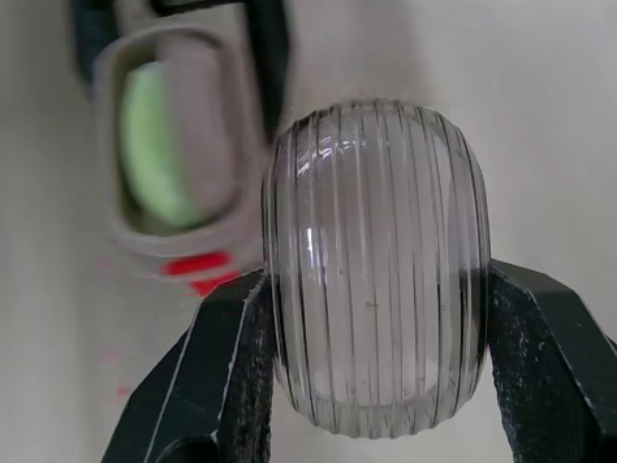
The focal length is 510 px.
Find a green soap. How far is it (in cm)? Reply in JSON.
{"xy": [152, 168], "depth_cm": 14.3}
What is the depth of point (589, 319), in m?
0.068
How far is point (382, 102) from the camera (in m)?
0.099
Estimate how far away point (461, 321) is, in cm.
9.0
